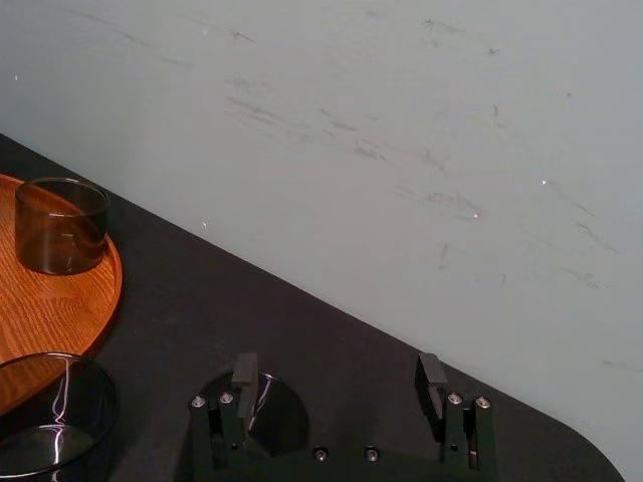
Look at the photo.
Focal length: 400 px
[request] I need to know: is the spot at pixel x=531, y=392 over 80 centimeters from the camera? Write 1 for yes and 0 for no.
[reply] 0
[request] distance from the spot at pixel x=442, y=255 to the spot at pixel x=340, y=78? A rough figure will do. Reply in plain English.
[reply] About 20 centimeters apart.
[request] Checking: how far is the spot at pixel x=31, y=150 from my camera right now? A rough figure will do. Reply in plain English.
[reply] Maybe 50 centimeters.
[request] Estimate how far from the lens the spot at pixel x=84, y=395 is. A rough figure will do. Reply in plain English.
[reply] That's 22 centimeters.
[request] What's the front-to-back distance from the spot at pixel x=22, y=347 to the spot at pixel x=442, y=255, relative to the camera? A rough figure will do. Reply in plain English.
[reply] 14 centimeters behind.
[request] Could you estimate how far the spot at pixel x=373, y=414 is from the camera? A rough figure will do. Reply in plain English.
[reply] The camera is 32 centimeters from the spot at pixel x=373, y=414.
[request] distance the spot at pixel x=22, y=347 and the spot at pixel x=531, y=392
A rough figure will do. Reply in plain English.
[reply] 46 centimeters
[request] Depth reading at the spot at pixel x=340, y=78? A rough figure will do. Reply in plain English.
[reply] Depth: 37 centimeters.
